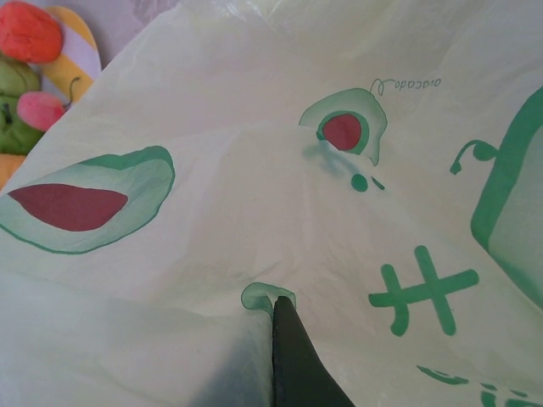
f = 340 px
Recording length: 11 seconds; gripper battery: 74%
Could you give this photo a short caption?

A pale sheet printed with avocado drawings, with some colourful objects in the top left corner.

What is the depth value of the surface at (453, 262)? Reply in plain English.

Measured from the camera, the surface at (453, 262) is 19.9 cm away.

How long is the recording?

11 seconds

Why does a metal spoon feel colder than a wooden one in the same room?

Metal conducts heat away from your hand faster than wood does.

Estimate the real-world distance between the surface at (453, 262) and the fruits located at (30, 30). Reply in plain English.

As the crow flies, the surface at (453, 262) to the fruits located at (30, 30) is 43.2 cm.

Which is the far one, the surface at (465, 242) or the fruits located at (30, 30)? Reply in plain English.

Of the surface at (465, 242) and the fruits located at (30, 30), the more remote from the camera is the fruits located at (30, 30).

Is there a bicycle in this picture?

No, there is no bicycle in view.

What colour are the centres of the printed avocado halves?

They are a dark red or maroon.

